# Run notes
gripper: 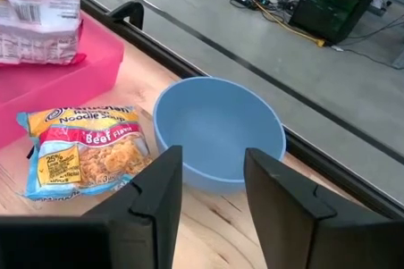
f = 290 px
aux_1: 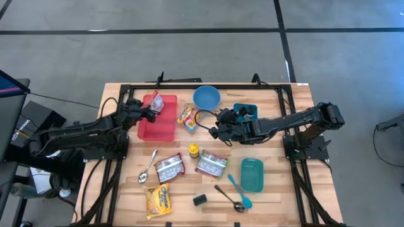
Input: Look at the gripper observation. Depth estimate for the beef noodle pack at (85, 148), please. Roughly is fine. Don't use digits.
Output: twenty-nine centimetres
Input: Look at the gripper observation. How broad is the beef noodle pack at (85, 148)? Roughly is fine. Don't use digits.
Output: eleven centimetres
